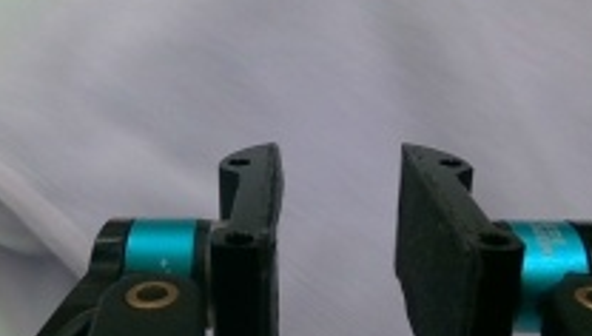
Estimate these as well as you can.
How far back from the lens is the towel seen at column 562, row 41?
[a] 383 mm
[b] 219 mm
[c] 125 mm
b
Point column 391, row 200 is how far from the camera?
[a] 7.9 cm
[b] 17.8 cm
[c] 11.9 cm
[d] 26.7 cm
b
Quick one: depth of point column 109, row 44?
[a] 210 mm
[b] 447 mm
a
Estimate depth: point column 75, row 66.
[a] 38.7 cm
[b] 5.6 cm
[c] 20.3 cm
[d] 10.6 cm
c
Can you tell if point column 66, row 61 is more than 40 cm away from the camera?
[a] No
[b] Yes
a
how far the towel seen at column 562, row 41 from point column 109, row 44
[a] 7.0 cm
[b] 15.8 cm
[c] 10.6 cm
b
